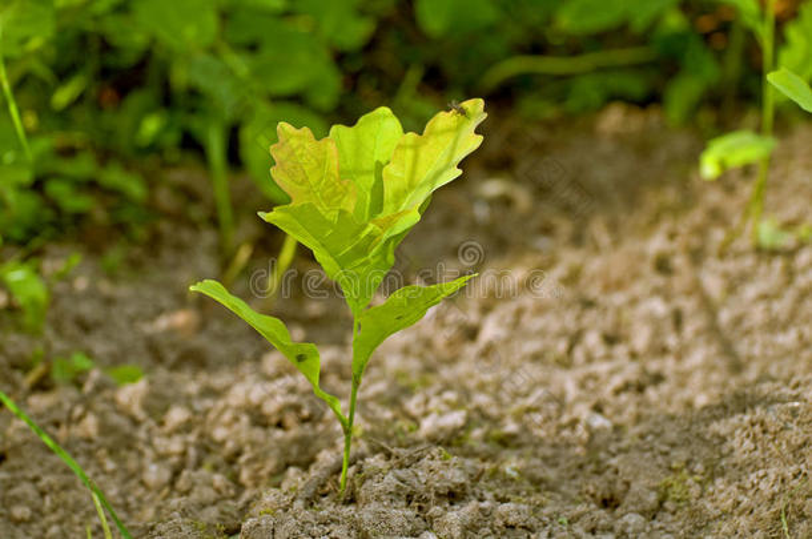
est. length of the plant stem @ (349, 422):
5.9 cm.
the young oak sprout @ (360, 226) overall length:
12.2 cm.
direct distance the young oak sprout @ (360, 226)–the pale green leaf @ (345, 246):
0.9 cm.
